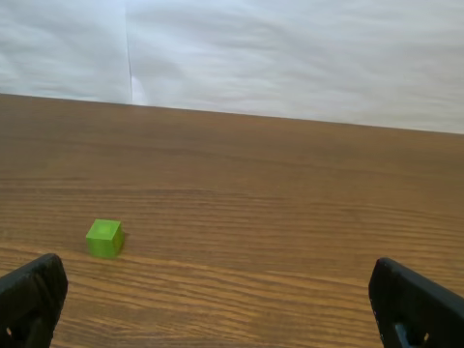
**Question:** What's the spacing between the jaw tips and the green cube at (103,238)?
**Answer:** 236 millimetres.

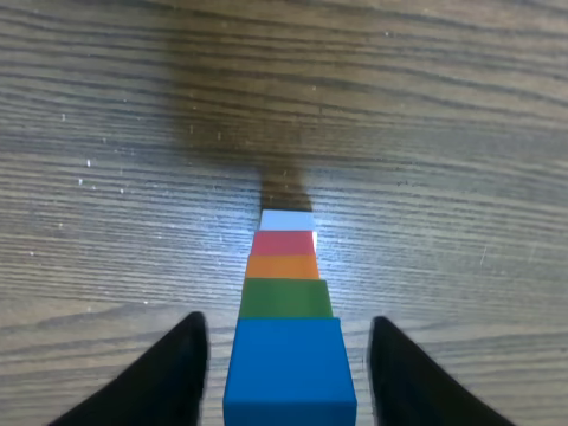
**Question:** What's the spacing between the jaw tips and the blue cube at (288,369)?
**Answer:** 23 millimetres.

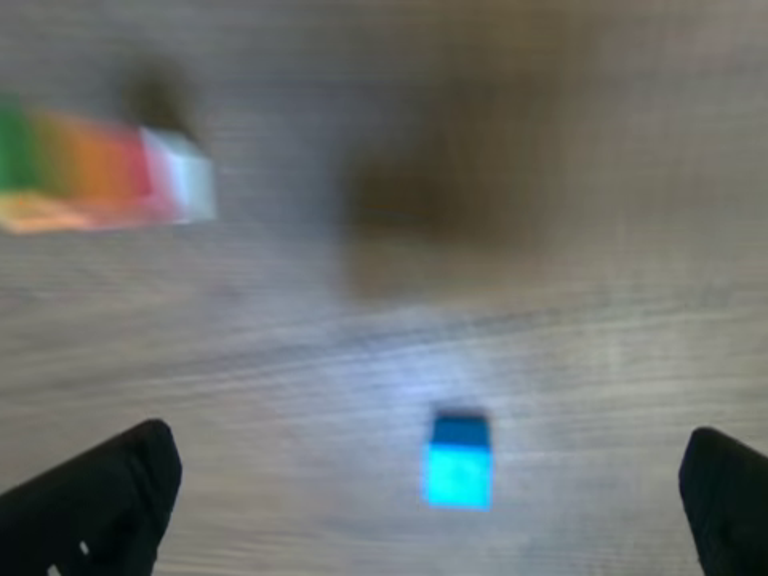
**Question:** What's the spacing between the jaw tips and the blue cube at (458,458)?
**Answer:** 121 millimetres.

